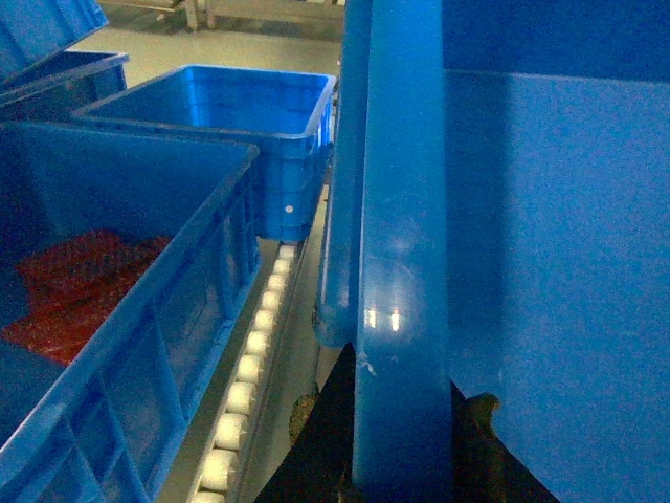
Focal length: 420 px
depth reading for the surface at (x=405, y=318) ... 0.072 m
the empty blue crate located at (x=229, y=116) observed depth ... 0.870 m
the surface at (x=160, y=296) camera range ... 0.290 m
the blue box located at (x=125, y=315) camera distance ... 0.254 m
sensor-to-surface at (x=34, y=62) distance ... 0.675 m
the surface at (x=303, y=165) z distance from camera ... 0.556 m
the surface at (x=104, y=366) camera range ... 0.234 m
farther from camera (the surface at (x=439, y=405) vs the surface at (x=481, y=107)) ... The surface at (x=481, y=107)
